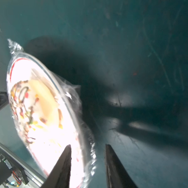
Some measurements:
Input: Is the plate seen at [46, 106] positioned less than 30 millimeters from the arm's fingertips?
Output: No.
